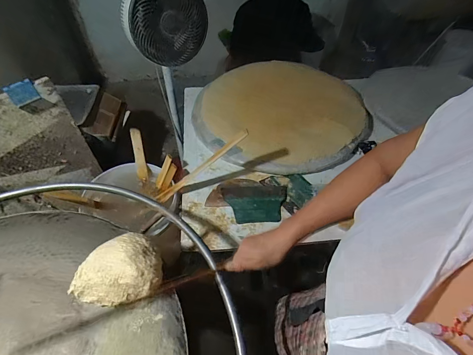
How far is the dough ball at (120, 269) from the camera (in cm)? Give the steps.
Edge pixels: (70, 282), (162, 282)
Real size ≈ 16.2 cm
Apparent size = 162 - 70 = 92 px
Focal length ≈ 280 px
Depth = focal length * real size / apparent size = 280 * 16.2 / 92 = 49.3 cm
